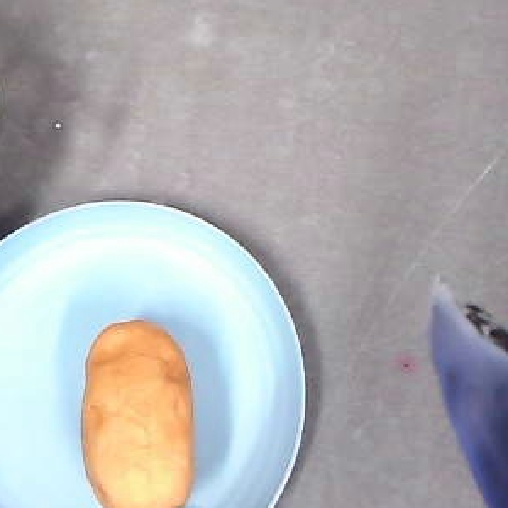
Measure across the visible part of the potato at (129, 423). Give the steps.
True span ≈ 5.1 cm
Edges: (82, 423), (192, 423)
Apparent span = 192 - 82 = 110 px
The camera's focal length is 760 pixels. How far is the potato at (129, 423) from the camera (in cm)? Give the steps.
Distance from the camera = focal length * true span / apparent span = 760 * 5.1 / 110 = 35.2 cm
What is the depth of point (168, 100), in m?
0.488
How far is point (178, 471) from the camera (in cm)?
34.2
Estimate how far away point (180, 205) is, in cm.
45.5
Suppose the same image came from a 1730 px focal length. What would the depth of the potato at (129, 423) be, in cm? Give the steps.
Distance from the camera = focal length * true span / apparent span = 1730 * 5.1 / 110 = 80.2 cm
